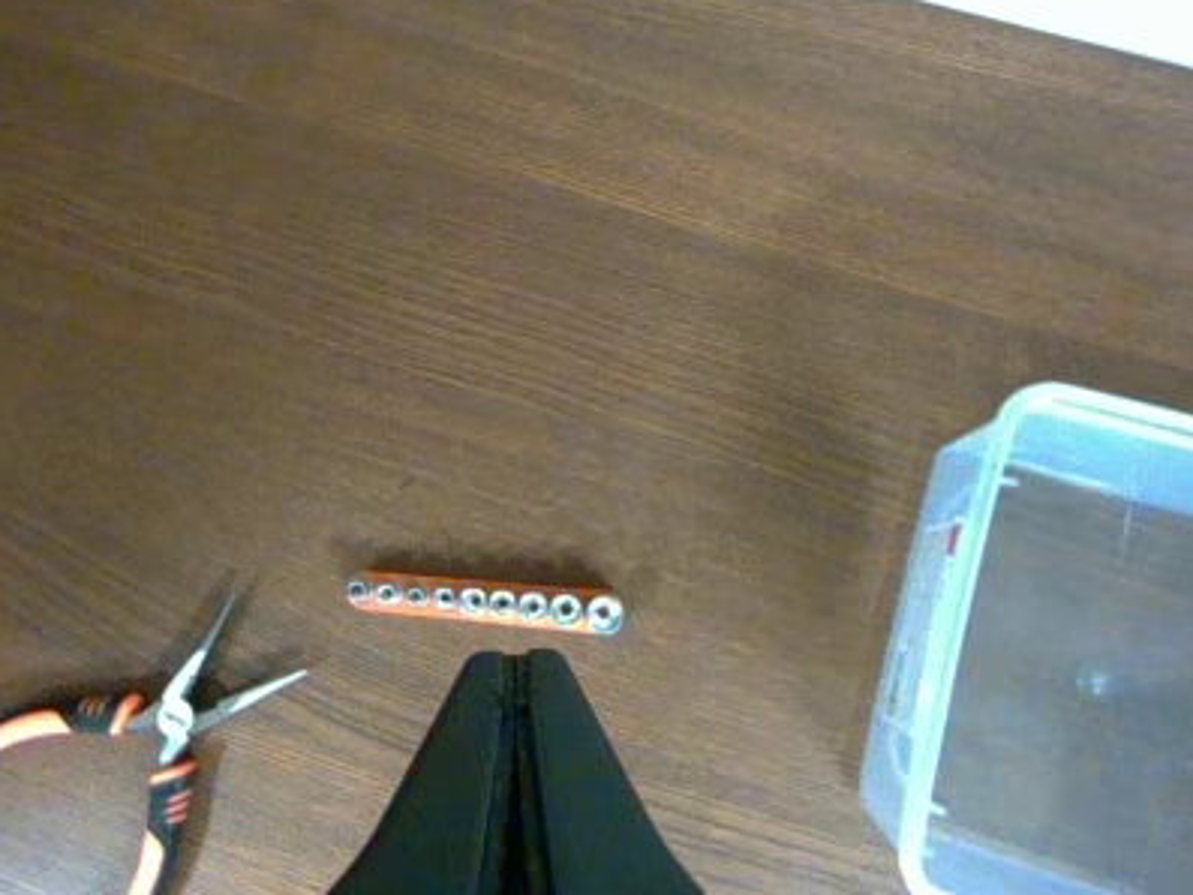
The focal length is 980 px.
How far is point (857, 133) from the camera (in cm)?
47.3
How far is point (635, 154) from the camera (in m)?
0.478
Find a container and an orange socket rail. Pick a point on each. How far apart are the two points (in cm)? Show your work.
Container: at (1179, 716), depth: about 40.9 cm
Orange socket rail: at (560, 608), depth: about 42.4 cm
Gap across the image: about 26.6 cm
Depth gap = 42.4 - 40.9 = 1.5 cm
Total distance = sqrt(gap across the image^2 + depth gap^2) = sqrt(26.6^2 + 1.5^2) = 26.6 cm
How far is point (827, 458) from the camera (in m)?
0.441
